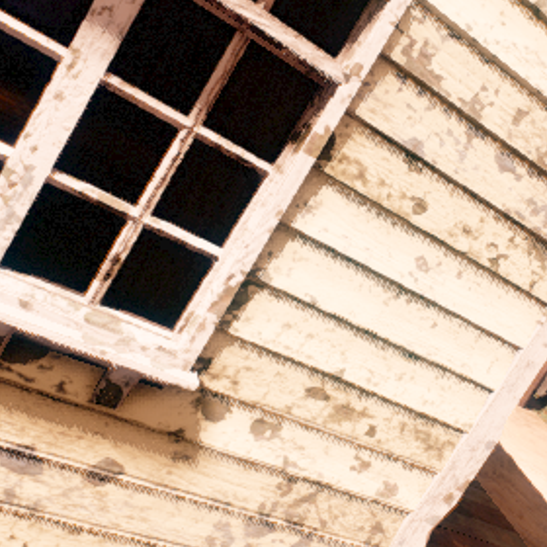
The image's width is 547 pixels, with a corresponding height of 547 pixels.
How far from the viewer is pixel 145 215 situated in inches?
82.8

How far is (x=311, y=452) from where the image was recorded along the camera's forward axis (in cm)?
247

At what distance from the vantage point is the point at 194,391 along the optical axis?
2.30 metres

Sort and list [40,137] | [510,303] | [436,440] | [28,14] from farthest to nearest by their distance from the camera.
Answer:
[28,14] → [436,440] → [510,303] → [40,137]

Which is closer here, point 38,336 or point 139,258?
point 38,336

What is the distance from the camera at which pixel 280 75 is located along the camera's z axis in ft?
6.92

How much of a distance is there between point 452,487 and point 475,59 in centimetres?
177

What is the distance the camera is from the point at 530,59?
2046 mm

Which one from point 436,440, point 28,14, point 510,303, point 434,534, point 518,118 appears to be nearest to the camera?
point 518,118

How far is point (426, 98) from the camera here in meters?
2.05

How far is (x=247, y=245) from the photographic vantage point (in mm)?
2089

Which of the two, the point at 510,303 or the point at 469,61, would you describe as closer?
the point at 469,61

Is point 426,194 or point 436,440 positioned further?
point 436,440

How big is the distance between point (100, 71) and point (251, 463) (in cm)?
147

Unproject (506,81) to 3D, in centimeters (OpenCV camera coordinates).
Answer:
(83, -68, 207)

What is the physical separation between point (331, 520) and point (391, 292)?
1011mm

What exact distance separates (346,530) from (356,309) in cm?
100

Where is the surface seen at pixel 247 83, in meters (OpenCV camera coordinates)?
(-0.07, -0.64, 2.10)

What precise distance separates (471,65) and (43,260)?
145 inches

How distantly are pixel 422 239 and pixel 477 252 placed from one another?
0.77 feet

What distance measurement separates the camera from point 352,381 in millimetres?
2380

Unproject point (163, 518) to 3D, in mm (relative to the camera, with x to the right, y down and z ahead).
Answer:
(-377, 896, 2458)

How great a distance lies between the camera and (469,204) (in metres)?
2.22
